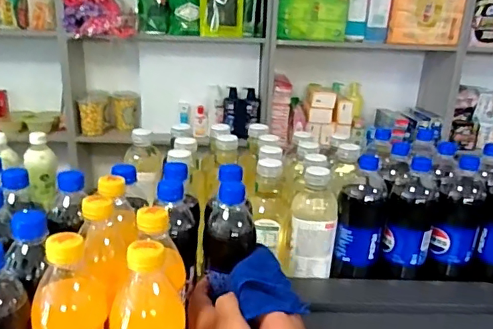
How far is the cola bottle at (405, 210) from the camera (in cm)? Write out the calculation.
Endpoints: (419, 155), (398, 279)
Actual size ~ 21.0 cm
Size in the image = sqrt((419 - 398)**2 + (279 - 155)**2) = 126 px
Focal length ~ 490 px
Distance = focal length * actual size / size in the image = 490 * 21.0 / 126 = 81.7 cm
